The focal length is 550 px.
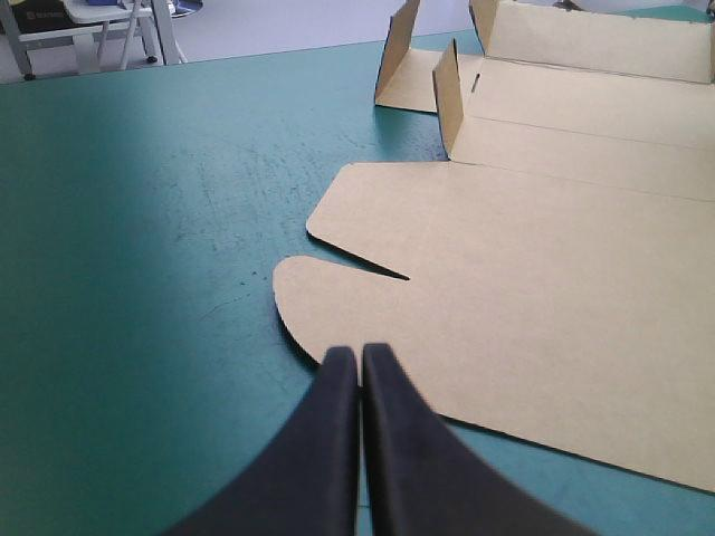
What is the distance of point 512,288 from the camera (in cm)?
40.0

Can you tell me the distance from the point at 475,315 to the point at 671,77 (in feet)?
1.67

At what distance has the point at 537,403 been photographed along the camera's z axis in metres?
0.33

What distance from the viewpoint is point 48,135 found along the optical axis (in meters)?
0.57

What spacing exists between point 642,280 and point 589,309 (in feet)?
0.19

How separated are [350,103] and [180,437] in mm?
433

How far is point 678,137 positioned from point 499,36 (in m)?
0.27

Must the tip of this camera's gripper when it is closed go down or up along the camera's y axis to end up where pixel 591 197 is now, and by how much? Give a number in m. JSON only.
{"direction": "up", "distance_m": 0.070}

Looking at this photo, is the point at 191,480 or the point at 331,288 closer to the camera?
the point at 191,480

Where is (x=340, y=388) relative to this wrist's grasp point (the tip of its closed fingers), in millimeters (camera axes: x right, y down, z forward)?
(-4, -6, -24)

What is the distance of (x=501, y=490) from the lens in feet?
0.22

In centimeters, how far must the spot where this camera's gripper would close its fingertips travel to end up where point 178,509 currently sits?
20.7

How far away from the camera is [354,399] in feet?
0.32

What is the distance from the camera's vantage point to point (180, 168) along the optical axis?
523 millimetres

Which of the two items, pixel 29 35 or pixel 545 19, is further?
pixel 29 35

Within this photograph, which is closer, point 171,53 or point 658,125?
point 658,125

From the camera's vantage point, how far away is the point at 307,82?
2.234 feet

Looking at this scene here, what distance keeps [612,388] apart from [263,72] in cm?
54.5

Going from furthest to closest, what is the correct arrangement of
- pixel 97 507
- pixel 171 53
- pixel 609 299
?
1. pixel 171 53
2. pixel 609 299
3. pixel 97 507

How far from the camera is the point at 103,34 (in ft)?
7.92

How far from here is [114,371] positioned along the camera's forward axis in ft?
1.12

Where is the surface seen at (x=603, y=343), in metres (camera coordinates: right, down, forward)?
(0.163, 0.067, 0.362)

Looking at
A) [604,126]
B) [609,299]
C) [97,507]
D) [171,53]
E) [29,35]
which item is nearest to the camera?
[97,507]

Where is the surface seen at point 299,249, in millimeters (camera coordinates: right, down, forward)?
(-42, 7, 432)

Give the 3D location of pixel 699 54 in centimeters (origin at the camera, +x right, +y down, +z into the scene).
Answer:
(43.0, -23.2, 69.3)

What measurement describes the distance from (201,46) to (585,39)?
2.49m

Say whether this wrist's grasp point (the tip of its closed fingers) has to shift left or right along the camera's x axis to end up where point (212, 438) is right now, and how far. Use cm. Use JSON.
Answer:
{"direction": "left", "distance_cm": 7.9}
